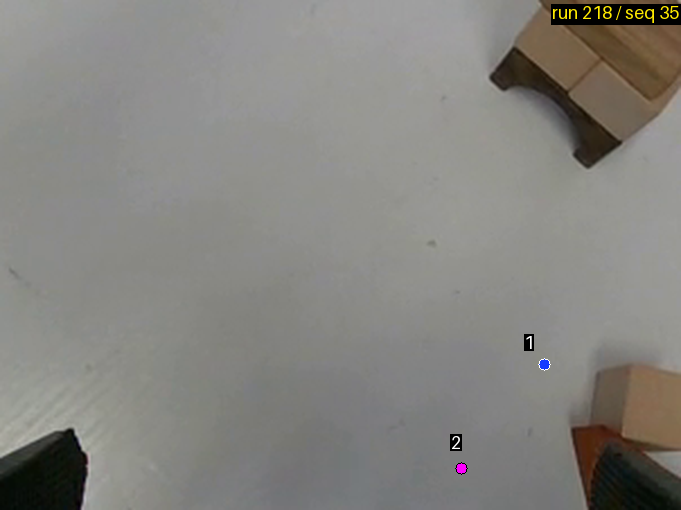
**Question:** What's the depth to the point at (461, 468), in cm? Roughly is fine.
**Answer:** 35 centimetres.

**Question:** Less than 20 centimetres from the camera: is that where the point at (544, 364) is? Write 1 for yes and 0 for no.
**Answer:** 0

